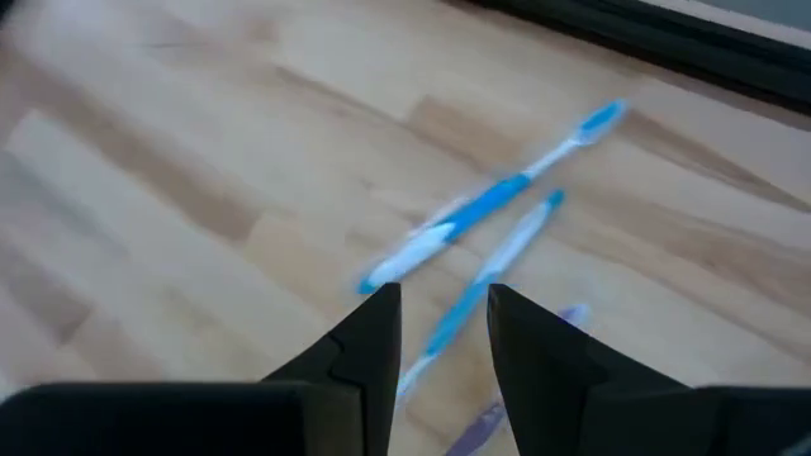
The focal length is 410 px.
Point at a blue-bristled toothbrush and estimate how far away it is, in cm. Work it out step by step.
Pixel: (437, 233)
Edge pixels: (357, 289), (624, 102)
Apparent span = √((624 − 357)² + (289 − 102)²) = 326 px
Actual span ≈ 19.0 cm
Depth = focal length × actual span / apparent span = 410 × 19.0 / 326 = 23.9 cm
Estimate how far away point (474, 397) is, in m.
0.223
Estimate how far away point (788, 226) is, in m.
0.201
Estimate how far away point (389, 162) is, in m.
0.266
